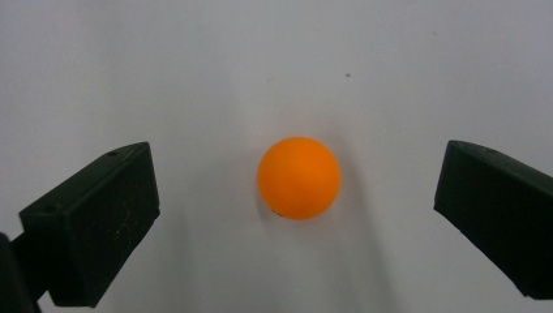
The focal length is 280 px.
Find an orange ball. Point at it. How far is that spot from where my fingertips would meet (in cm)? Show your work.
Where the fingertips would meet: pixel (298, 172), depth: about 11.2 cm
Orange ball: pixel (299, 178), depth: about 12.3 cm
Ahead = object depth - fingertip depth = 12.3 - 11.2 = 1.1 cm
Right of the fingertips: about 0.1 cm
Down from the fingertips: about 0.3 cm
Straight-line distance = sqrt(ahead^2 + right^2 + down^2) = sqrt(1.1^2 + 0.1^2 + 0.3^2) = 1.1 cm
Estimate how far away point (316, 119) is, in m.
0.162
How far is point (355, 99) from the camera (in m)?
0.163
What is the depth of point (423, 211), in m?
0.152
